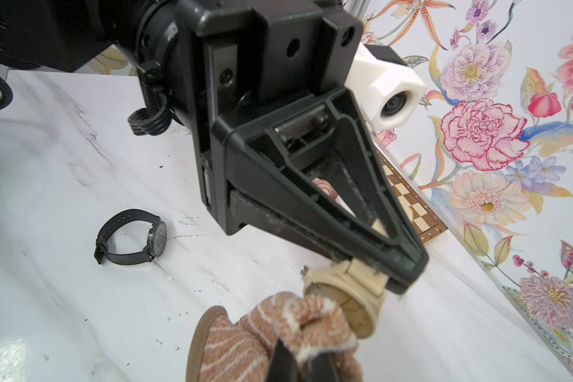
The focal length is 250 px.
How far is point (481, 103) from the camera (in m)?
0.514
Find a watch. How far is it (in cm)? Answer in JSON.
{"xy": [154, 247], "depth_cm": 30.0}
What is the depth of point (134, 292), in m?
0.288
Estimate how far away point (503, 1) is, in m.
0.462
